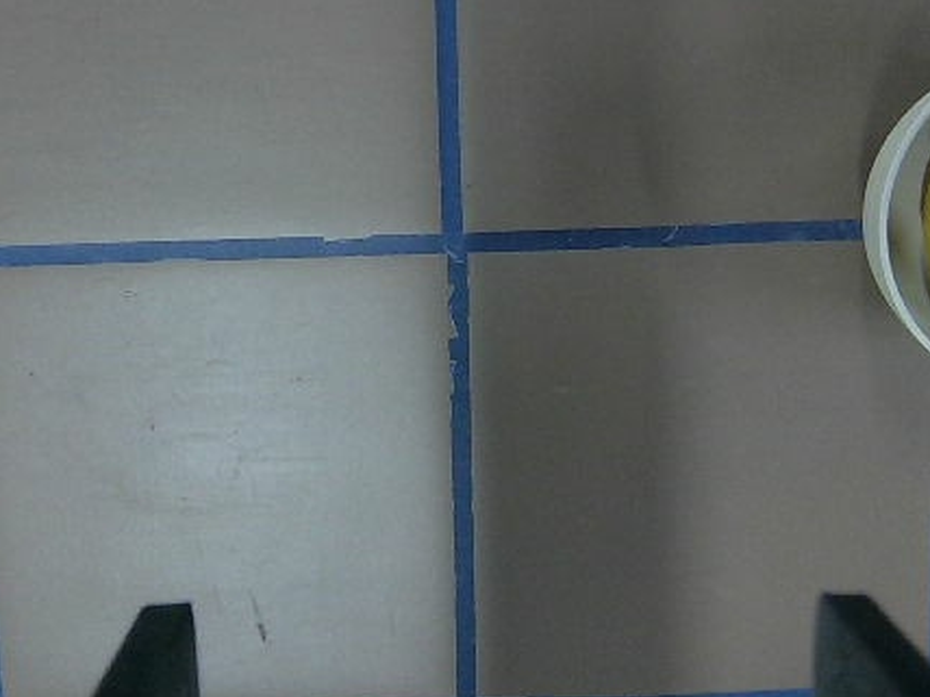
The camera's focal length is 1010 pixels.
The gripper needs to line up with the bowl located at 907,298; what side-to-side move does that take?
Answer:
Looks like 206 mm to the right.
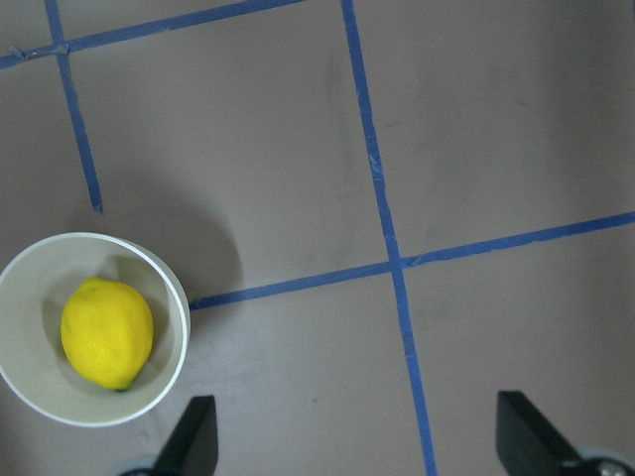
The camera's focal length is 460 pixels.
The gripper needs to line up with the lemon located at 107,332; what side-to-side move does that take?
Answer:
Looks like 177 mm to the left.
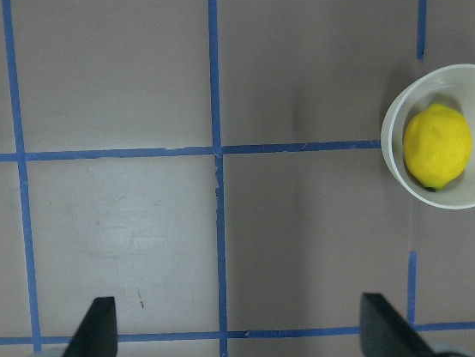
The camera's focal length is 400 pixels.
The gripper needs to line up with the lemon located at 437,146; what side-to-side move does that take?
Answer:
Looks like 234 mm to the right.
